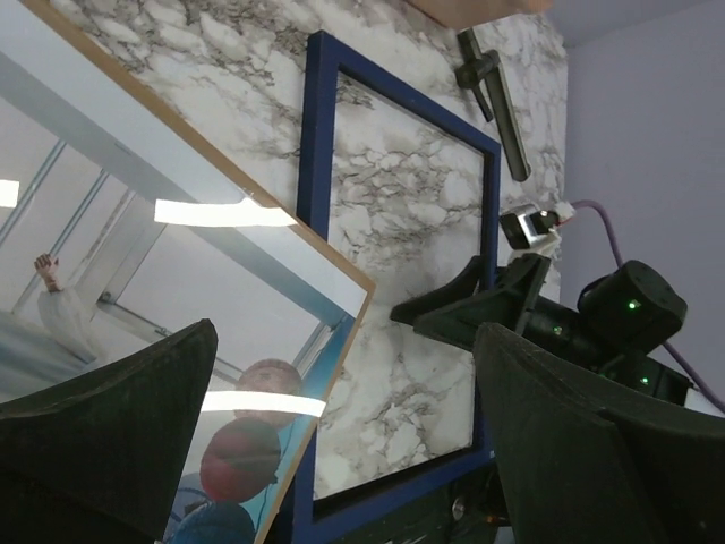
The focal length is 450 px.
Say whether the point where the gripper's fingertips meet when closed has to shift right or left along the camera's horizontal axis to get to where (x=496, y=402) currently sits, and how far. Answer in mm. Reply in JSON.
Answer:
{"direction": "right", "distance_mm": 43}

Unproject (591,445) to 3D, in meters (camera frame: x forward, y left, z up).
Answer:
(0.074, -0.038, -0.028)

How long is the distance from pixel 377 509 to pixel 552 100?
0.748 meters

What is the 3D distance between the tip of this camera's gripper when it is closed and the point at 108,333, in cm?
18.3

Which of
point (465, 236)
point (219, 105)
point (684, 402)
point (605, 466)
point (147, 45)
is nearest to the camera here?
point (605, 466)

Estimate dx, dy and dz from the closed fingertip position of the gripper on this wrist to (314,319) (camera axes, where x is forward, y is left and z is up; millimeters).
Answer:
(209, 35, -15)

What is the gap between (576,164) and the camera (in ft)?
2.846

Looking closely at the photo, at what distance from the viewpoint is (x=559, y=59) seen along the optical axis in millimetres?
839

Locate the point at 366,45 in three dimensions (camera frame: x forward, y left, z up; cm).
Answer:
(43.9, -0.1, 23.1)

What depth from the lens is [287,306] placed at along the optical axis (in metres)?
0.340

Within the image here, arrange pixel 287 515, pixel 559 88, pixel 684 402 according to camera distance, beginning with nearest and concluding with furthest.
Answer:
1. pixel 287 515
2. pixel 684 402
3. pixel 559 88

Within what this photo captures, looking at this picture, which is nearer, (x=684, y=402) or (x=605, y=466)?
(x=605, y=466)

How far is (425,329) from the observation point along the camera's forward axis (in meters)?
0.380

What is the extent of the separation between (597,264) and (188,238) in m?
0.761

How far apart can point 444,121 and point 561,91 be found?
45.8 centimetres

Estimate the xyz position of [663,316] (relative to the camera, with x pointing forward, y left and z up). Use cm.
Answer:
(35.7, -24.2, -3.2)

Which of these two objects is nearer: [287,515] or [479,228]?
[287,515]

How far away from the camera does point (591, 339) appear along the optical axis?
405mm

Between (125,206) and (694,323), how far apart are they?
83.7 centimetres

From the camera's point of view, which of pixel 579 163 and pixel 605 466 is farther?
pixel 579 163

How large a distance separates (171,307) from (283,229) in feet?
0.327

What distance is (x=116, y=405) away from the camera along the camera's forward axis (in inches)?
3.46

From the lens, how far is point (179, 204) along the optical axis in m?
0.288

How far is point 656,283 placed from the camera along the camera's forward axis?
37.9cm

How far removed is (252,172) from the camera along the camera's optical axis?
0.344 meters

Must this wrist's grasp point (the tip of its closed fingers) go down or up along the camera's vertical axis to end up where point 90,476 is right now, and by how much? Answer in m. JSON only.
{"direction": "down", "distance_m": 0.017}

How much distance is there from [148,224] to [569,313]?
1.199ft
